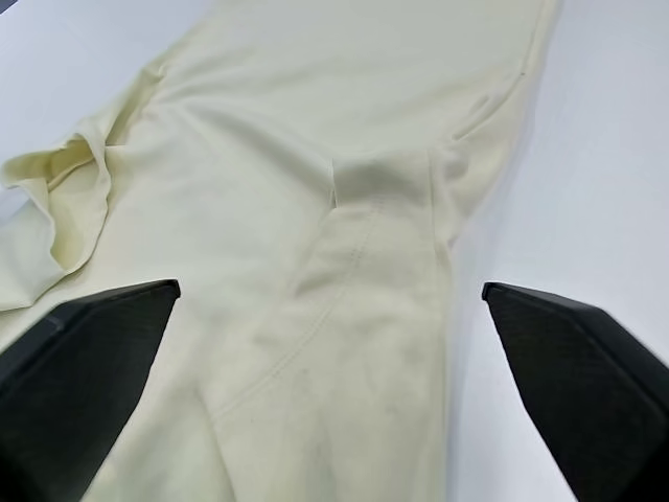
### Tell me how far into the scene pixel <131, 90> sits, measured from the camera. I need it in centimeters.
28.7

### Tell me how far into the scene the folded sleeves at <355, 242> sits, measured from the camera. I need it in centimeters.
14.3

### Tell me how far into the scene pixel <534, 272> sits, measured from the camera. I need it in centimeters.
13.1

